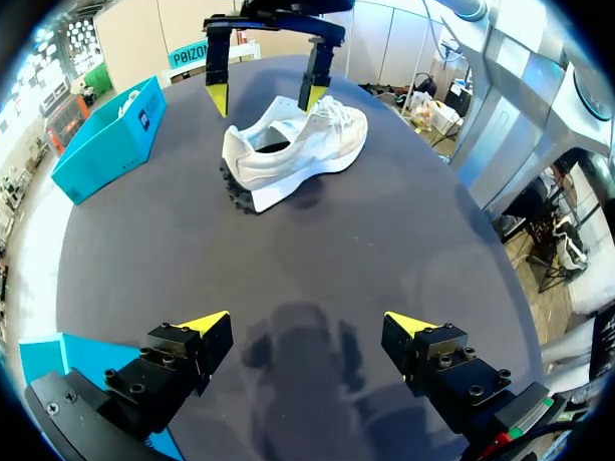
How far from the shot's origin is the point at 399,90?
2120 mm

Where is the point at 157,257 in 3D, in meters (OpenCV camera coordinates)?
(-0.233, 0.040, 0.266)

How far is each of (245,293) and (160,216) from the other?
21.3 centimetres

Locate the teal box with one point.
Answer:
(104,140)

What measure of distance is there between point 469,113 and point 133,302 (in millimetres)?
1054

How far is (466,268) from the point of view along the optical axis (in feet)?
0.87

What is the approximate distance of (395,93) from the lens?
2.15 m

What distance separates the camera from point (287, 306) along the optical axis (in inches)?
9.52

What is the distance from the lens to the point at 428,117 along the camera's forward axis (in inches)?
67.19

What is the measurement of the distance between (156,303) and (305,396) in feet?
0.77

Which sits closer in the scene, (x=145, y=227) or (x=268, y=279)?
(x=268, y=279)

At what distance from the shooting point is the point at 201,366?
62 mm

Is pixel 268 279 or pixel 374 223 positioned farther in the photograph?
pixel 374 223

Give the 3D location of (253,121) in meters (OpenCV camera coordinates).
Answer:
(-0.126, -0.254, 0.438)

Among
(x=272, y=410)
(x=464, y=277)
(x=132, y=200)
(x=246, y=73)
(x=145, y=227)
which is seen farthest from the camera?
(x=246, y=73)

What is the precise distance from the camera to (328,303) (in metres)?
0.24

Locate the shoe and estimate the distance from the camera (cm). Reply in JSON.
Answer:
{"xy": [295, 155], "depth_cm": 27.6}

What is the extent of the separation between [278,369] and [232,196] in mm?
251

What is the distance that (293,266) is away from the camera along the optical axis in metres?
0.27
